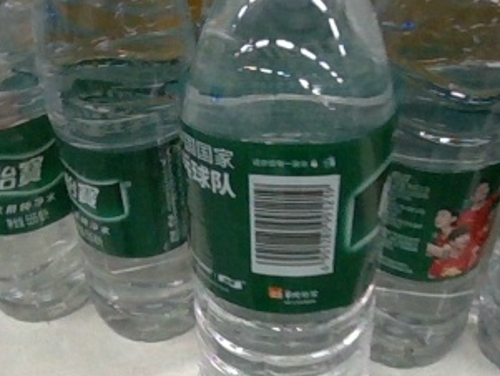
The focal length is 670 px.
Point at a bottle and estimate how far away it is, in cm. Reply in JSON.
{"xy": [288, 105], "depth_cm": 15.4}
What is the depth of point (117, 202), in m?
0.276
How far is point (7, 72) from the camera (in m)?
0.267
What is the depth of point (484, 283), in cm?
32.2
